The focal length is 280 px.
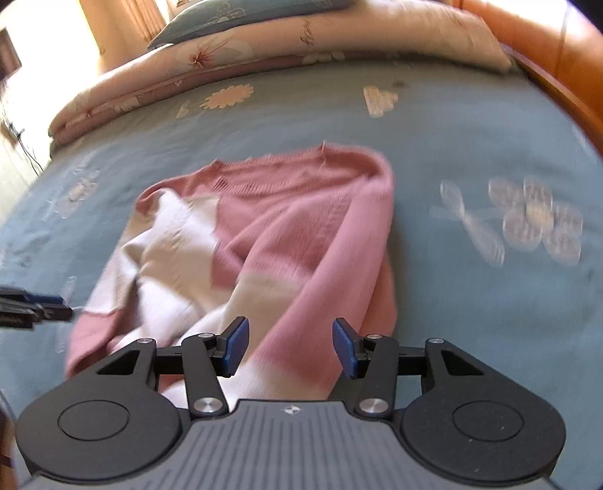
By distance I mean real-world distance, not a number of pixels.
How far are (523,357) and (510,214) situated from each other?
181 mm

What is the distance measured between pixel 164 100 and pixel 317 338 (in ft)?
3.051

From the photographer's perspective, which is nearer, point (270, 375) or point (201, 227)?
point (270, 375)

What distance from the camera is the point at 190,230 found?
30.0 centimetres

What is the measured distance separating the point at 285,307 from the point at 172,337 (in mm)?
112

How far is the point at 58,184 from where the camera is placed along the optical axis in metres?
0.641

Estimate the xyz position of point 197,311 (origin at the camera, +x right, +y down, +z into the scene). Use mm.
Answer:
(-97, 55, 271)

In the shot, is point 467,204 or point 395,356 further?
point 467,204

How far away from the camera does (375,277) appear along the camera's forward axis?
0.721ft

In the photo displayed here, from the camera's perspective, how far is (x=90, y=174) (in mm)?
582

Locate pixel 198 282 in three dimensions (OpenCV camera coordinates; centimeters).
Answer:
(-10.1, 2.6, 28.7)

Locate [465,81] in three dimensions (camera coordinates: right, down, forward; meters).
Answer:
(0.417, -0.425, 0.482)

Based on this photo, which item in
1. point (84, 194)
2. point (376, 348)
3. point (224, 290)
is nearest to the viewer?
point (376, 348)

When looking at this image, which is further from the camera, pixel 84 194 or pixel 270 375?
pixel 84 194

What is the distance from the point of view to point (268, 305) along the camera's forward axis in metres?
0.212

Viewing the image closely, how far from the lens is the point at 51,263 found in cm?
41.5

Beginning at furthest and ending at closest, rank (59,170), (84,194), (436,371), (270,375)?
(59,170) → (84,194) → (270,375) → (436,371)

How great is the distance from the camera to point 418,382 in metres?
0.195

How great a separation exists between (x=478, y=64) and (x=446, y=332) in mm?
774

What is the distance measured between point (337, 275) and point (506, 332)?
0.582ft

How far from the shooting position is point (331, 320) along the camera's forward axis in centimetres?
19.6

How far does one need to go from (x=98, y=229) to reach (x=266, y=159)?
33.4 centimetres

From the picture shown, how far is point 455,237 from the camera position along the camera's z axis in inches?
10.74
